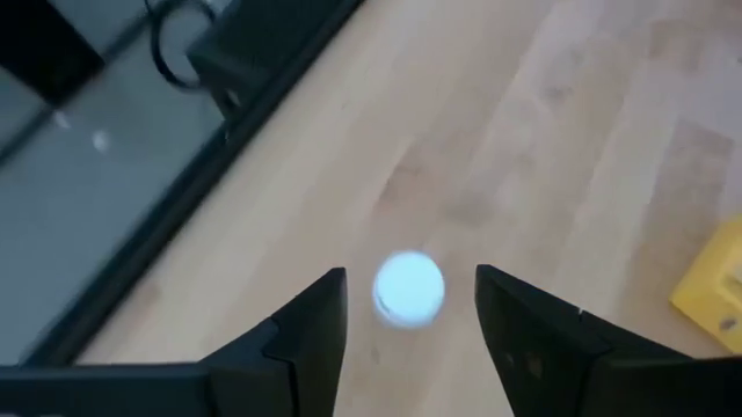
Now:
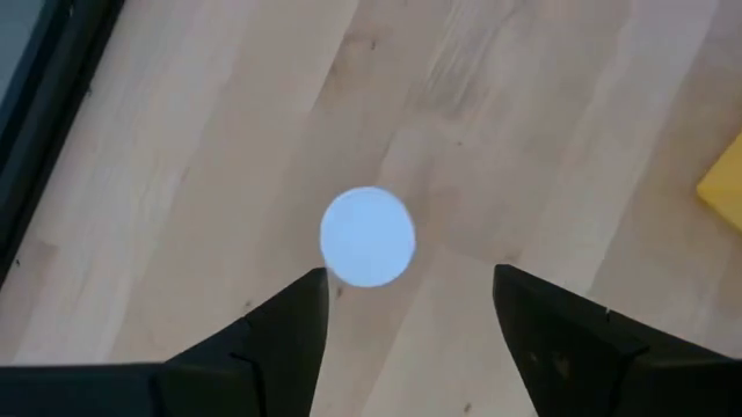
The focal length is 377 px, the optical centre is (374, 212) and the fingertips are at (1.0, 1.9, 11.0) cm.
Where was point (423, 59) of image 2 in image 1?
[452, 184]
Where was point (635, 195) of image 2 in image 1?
[620, 300]
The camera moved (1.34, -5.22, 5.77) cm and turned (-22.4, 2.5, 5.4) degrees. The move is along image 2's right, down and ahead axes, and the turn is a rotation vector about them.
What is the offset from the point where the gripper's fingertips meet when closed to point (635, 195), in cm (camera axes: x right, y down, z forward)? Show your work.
In image 1: (620, 300)
Lens distortion: small
With the camera's turn undone = (620, 300) rotated by (22.4, -2.5, -5.4) degrees = (597, 128)
Disparity in y = 128 - 195 = -67 px
Pixels from centre = 128 - 212 = -84 px
Depth = (focal length × move down - pixels from centre × move ahead) / disparity = (377 × (-5.22) - (-84) × 5.77) / (-67) = (-1967.94 - (-484.68)) / (-67) = -1483.26 / (-67) = 22.1 cm
Right of the camera ≈ 15.6 cm
Down from the camera ≈ -1.0 cm
Offset = (right, down, depth) - fingertips = (15.6, -1.0, 22.1) - (1.0, 1.9, 11.0) = (14.6, -2.9, 11.1) cm
Would closing now pinch that exact spot? no
